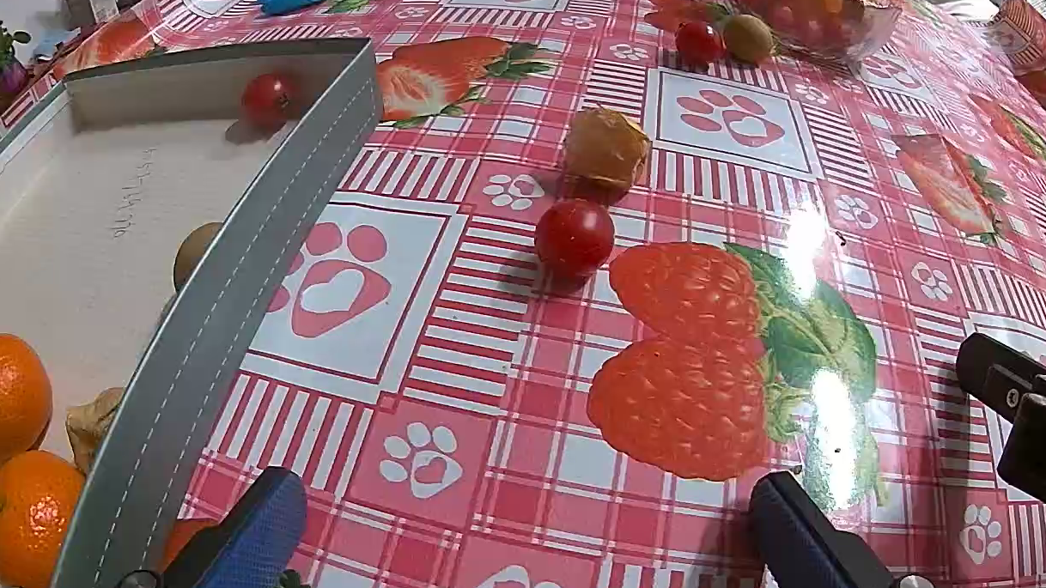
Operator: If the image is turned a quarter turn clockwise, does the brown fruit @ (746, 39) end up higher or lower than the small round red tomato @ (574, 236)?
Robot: lower
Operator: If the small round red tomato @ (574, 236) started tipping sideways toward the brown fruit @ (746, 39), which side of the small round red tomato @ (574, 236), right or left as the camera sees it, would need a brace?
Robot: right
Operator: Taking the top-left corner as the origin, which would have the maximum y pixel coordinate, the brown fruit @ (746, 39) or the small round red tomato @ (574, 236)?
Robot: the small round red tomato
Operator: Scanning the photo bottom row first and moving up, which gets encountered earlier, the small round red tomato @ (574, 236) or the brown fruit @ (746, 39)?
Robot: the small round red tomato
